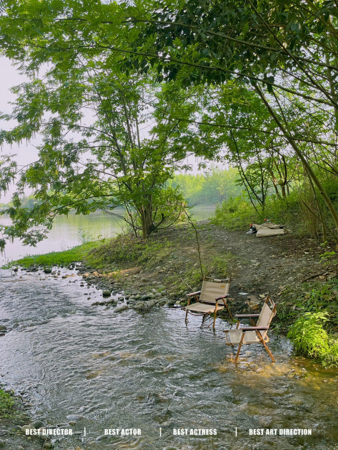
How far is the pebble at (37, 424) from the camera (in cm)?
315.6
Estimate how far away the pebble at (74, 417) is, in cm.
330.3
